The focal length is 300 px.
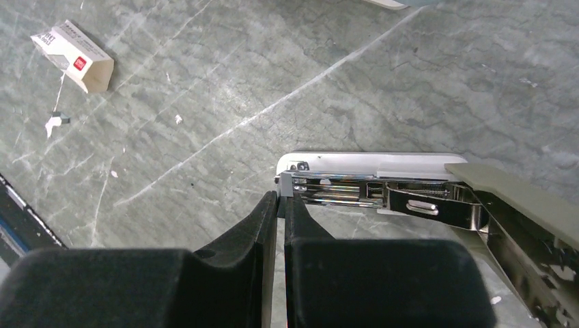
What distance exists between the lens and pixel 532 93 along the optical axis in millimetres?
132

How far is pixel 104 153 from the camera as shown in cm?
25.6

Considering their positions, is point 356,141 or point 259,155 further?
point 259,155

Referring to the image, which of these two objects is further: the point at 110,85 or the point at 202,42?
the point at 110,85

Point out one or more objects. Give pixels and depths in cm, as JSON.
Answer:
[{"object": "white stapler", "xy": [369, 162], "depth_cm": 15.5}]

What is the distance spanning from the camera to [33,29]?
0.821ft

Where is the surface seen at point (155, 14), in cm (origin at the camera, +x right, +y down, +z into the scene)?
(-9.5, -10.0, 19.9)

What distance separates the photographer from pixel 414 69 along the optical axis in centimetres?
14.8

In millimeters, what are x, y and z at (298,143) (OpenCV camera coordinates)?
(2, -12, 183)

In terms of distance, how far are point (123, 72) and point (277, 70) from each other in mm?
130

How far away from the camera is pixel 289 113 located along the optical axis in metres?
0.180

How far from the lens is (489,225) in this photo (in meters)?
0.104

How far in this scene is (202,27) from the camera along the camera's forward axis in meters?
0.188

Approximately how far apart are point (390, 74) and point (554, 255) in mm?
106

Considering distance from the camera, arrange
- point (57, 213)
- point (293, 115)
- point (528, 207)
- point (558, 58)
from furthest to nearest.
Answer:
point (57, 213), point (293, 115), point (558, 58), point (528, 207)

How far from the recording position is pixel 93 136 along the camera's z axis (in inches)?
10.06

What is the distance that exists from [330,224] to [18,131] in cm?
33.3

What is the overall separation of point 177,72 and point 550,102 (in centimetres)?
21.2
